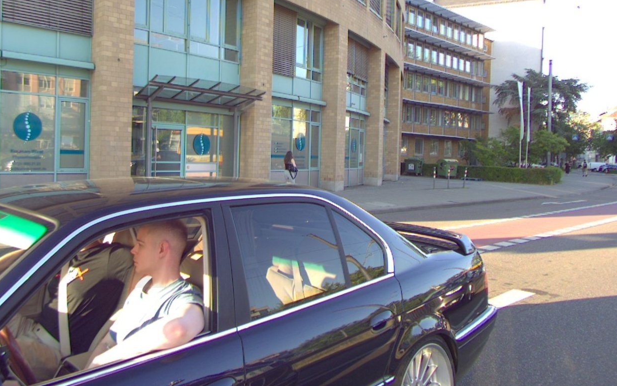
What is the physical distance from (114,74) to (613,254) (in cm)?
1123

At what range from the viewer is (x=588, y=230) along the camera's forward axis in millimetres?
12668

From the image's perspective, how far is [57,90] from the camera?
14556mm

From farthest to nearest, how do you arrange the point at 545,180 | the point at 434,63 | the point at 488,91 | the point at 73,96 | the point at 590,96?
1. the point at 488,91
2. the point at 590,96
3. the point at 434,63
4. the point at 545,180
5. the point at 73,96

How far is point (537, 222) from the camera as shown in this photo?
14.1 metres

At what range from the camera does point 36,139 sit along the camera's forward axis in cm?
1164

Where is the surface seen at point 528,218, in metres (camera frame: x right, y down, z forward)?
(6.03, 0.65, 14.89)

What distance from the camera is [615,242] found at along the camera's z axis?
10.7 m

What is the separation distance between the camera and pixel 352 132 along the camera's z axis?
26.5 metres

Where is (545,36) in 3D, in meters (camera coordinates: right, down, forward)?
(27.84, -18.04, 62.55)

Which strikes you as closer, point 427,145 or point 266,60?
point 266,60

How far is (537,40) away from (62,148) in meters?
62.8

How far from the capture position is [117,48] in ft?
40.2

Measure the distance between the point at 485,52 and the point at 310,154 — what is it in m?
44.8

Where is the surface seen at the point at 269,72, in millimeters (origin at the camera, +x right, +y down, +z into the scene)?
(-1341, -3956, 16753)

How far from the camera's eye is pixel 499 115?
6469 cm

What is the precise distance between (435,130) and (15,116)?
46.9 m

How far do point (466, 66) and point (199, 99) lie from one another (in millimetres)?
49024

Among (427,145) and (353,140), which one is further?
(427,145)

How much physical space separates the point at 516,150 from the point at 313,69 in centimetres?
3072

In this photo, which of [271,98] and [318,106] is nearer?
[271,98]

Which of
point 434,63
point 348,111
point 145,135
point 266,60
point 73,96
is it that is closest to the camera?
point 73,96

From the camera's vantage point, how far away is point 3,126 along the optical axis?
36.4 ft
